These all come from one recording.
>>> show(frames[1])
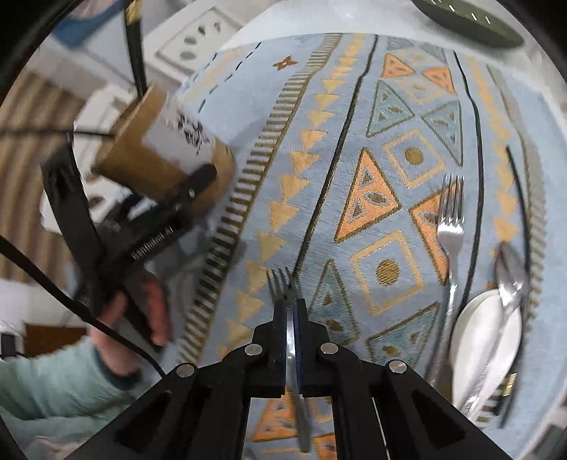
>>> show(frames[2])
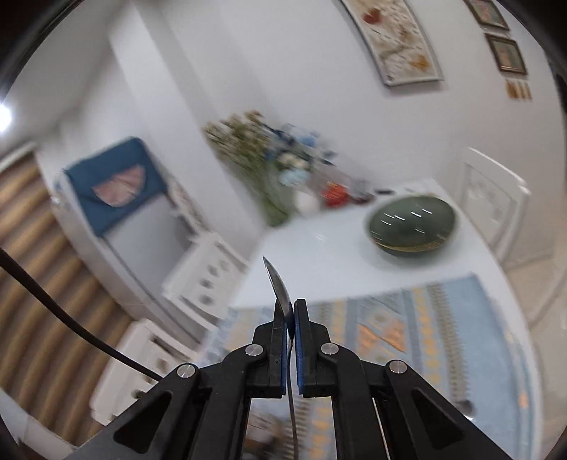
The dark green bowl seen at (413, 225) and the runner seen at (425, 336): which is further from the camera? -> The dark green bowl is farther.
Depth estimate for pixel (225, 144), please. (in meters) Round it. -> Approximately 0.74 metres.
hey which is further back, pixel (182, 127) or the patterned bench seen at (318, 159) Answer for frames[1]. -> The patterned bench seen at (318, 159) is farther.
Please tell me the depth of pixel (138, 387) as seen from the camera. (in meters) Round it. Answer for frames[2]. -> Estimated at 0.40 metres.
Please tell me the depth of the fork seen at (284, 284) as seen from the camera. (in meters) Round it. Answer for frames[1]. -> That's 0.16 metres.
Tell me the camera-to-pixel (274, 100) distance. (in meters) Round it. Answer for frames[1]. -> 0.21 metres.
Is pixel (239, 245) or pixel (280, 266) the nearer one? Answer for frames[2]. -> Pixel (280, 266) sits closer.
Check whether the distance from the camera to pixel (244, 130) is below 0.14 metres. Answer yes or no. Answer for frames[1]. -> no
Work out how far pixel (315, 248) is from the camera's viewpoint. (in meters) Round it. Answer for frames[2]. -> Maybe 0.71 metres.
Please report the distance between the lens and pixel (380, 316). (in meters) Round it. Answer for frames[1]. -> Maybe 0.13 metres.
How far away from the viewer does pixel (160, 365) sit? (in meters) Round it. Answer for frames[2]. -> About 0.49 metres.
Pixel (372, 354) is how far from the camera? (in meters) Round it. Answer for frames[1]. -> 0.13 metres or so.
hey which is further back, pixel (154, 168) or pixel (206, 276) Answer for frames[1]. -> Pixel (206, 276) is more distant.
